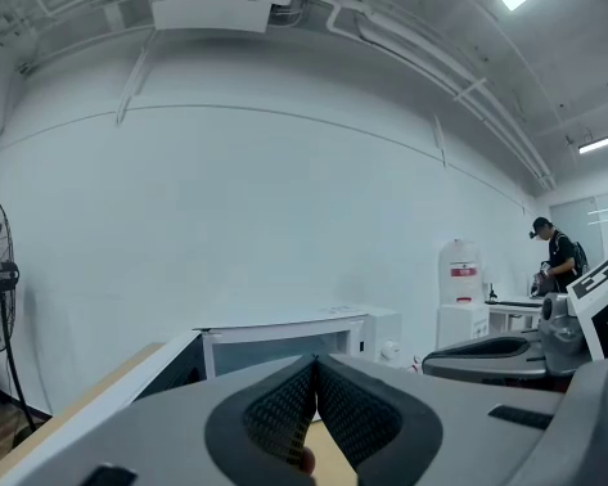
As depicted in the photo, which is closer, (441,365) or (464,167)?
(441,365)

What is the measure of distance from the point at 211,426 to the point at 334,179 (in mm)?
1246

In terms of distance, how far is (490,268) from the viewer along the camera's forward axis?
150.7cm

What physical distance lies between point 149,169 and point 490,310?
8.044 feet

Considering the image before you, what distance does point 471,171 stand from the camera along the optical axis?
171.2 centimetres

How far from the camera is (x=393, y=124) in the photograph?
1.459 metres

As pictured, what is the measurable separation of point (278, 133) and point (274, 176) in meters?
0.319

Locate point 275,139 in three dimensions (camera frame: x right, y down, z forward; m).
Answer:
(-0.174, -0.637, 1.127)

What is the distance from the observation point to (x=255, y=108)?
1.130 meters

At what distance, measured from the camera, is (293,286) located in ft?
3.281

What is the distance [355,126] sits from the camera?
1322 millimetres

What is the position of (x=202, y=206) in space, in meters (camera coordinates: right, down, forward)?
(-0.524, -0.196, 0.946)

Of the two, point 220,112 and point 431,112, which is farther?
point 431,112

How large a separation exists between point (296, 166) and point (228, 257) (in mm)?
651

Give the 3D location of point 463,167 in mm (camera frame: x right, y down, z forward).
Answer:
(1688, -845, 1671)

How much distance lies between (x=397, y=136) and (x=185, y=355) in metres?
1.858

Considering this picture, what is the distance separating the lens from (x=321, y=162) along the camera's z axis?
1.179 m

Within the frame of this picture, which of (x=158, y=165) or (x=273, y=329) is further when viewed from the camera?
(x=158, y=165)

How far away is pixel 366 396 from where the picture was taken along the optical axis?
0.198 ft

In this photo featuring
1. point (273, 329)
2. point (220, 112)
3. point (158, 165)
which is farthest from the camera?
point (220, 112)

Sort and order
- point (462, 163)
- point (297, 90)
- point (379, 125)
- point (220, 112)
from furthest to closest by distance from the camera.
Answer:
point (462, 163) → point (379, 125) → point (297, 90) → point (220, 112)

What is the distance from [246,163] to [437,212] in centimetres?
147.9

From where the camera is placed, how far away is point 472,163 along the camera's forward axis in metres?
1.757
